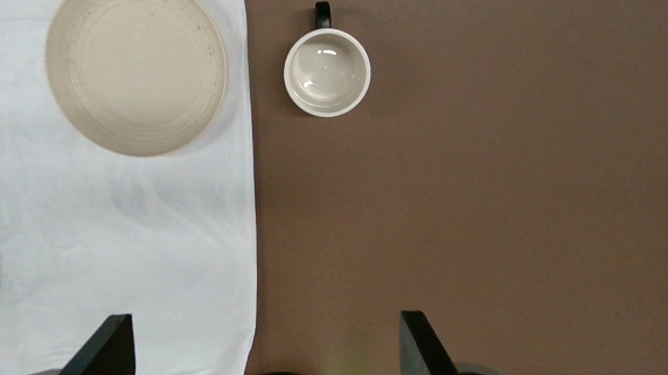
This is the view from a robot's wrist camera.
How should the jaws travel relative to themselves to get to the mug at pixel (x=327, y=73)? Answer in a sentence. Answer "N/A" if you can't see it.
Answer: From the current fingertip position, the mug at pixel (x=327, y=73) is reached by moving 5.3cm to the right, 11.7cm up and 42.5cm forward.
